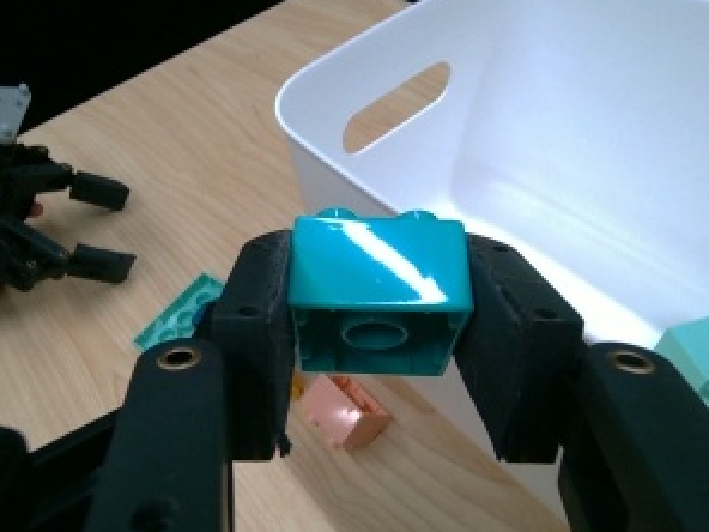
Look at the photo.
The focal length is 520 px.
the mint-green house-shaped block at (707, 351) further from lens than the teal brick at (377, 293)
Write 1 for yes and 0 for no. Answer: 1
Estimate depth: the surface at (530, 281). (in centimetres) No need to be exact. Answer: 9 centimetres
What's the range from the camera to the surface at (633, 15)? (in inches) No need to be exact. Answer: 10 inches
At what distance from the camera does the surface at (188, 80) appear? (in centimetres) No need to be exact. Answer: 53 centimetres
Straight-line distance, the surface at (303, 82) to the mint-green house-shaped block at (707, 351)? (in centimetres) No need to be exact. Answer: 22 centimetres
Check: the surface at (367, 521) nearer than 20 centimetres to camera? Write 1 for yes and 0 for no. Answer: 0
